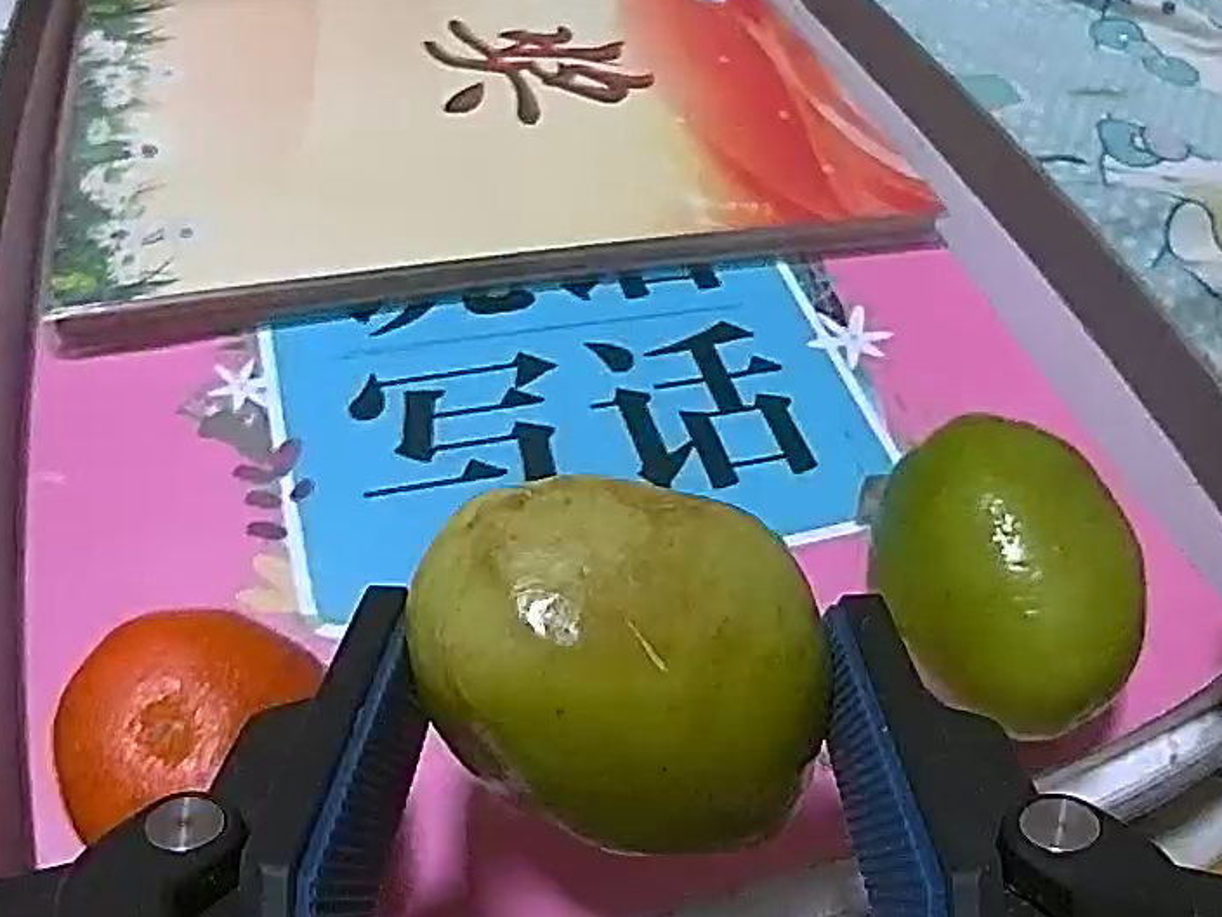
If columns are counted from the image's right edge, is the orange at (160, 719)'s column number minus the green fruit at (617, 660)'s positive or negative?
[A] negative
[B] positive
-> [B]
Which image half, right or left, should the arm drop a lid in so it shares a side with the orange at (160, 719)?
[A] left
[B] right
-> [A]
